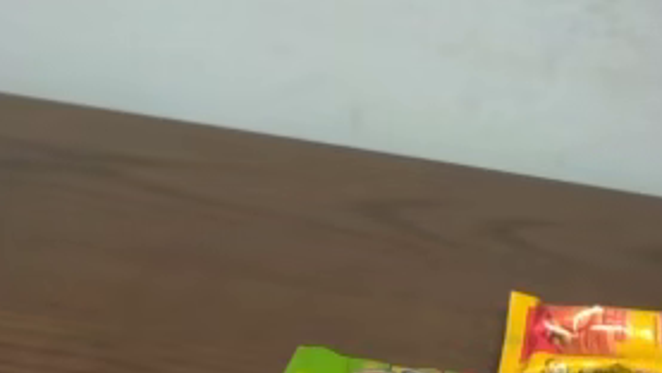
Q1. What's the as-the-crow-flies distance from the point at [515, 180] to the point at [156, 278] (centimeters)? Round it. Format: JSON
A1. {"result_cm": 29}

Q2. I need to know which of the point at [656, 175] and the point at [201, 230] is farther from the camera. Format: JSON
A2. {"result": "point at [656, 175]"}

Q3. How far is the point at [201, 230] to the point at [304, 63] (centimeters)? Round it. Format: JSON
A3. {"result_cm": 18}

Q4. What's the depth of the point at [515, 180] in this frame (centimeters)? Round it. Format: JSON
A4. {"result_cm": 60}

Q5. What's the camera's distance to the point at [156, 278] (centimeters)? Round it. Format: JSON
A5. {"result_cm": 44}

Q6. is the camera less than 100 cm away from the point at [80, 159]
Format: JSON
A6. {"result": true}

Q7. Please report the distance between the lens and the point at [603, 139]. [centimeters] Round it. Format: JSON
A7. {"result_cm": 59}

